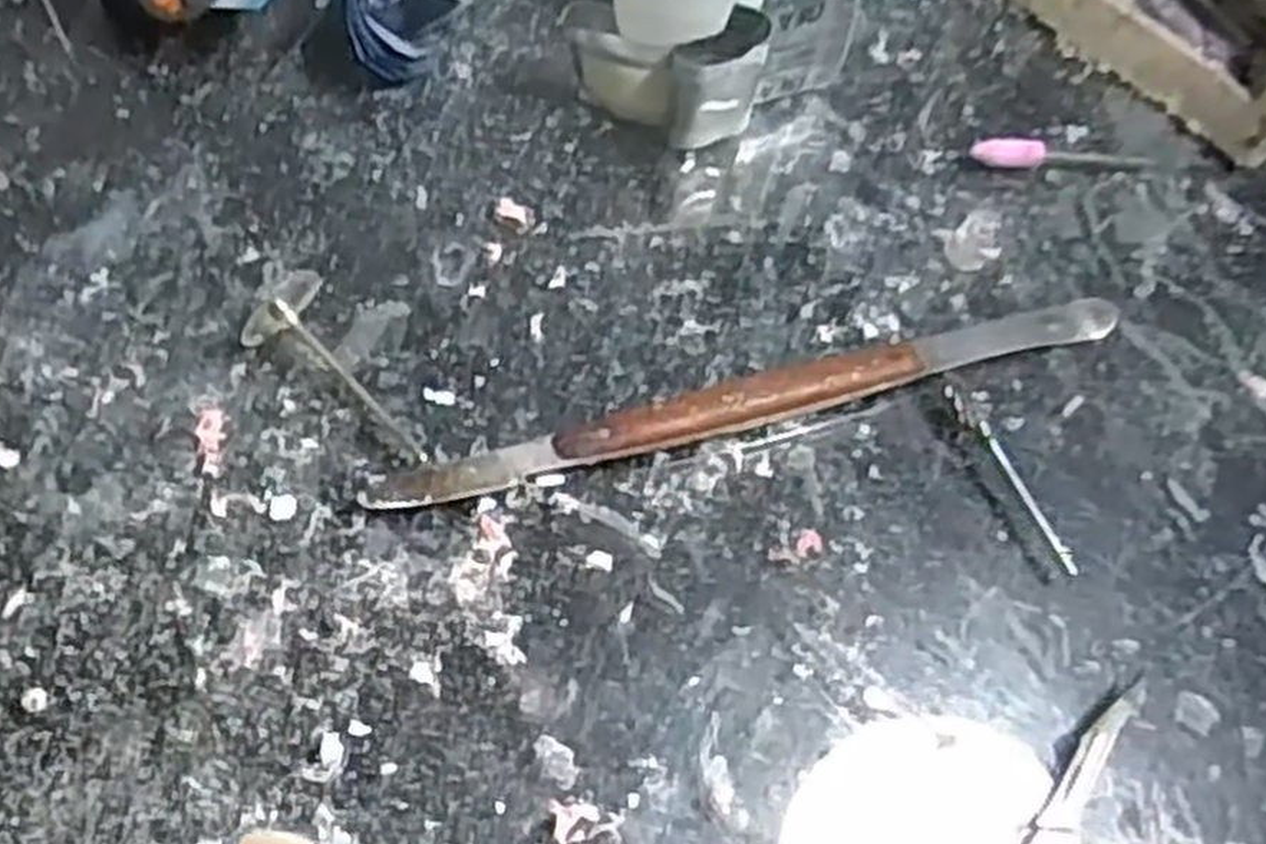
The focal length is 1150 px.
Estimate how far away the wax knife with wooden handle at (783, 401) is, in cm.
25.2
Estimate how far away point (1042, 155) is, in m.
0.278
